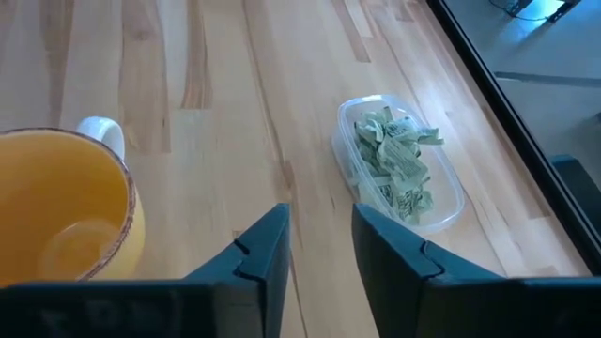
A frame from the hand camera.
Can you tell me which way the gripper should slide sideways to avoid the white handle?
right
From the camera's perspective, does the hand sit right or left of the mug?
right
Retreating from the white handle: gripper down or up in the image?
down
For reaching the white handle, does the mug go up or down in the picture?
up
